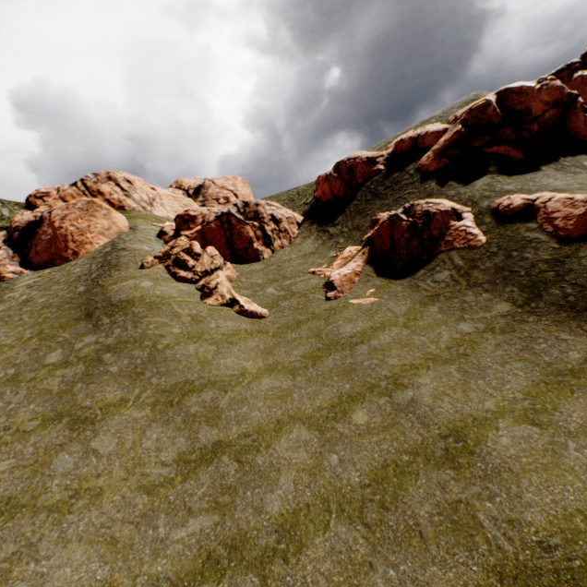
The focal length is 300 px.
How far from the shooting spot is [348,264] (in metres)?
20.9

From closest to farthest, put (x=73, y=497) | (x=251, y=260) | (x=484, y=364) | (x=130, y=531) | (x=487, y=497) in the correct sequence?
(x=487, y=497), (x=130, y=531), (x=73, y=497), (x=484, y=364), (x=251, y=260)

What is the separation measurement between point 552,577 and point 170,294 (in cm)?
1923

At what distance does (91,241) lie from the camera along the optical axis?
88.2ft

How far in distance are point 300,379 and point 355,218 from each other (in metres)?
17.5

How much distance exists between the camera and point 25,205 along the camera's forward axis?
44985mm

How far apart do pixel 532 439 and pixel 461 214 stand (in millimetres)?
13491

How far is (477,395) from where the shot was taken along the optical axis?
10443 millimetres

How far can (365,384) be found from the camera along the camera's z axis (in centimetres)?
1218

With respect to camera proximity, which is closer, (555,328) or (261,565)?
(261,565)

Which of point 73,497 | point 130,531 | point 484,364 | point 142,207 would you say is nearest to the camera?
point 130,531

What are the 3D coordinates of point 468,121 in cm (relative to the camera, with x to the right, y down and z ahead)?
(1323, -1302, 2232)

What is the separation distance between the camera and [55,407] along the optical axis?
12700mm

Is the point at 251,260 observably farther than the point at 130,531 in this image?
Yes

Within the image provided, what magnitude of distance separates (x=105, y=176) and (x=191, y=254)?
40327 mm

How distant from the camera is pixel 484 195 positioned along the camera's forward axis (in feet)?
60.2

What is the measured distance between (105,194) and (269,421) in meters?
50.0

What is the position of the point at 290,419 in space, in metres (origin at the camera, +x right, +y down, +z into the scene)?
(-0.12, 4.90, 11.50)

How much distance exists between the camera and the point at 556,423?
29.5ft

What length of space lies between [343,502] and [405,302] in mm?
10336

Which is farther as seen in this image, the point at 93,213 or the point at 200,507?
the point at 93,213

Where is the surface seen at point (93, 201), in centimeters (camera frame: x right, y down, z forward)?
(-1913, -880, 2830)

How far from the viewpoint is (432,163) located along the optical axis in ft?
74.8
